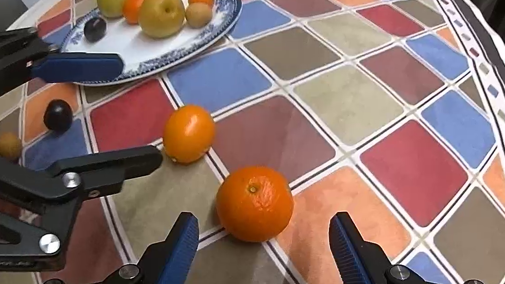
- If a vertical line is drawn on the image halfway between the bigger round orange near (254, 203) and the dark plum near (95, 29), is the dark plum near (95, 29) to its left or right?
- Left
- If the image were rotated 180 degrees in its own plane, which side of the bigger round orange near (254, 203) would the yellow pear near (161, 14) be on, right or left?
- Right
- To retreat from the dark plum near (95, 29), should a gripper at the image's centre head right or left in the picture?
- Right
